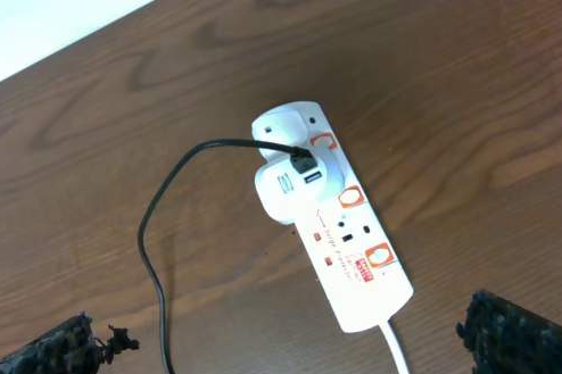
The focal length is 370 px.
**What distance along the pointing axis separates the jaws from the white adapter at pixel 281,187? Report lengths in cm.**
That'd be 20.4 cm.

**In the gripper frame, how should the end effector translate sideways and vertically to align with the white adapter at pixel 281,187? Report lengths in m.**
Move the gripper 0.011 m to the right and 0.041 m down.

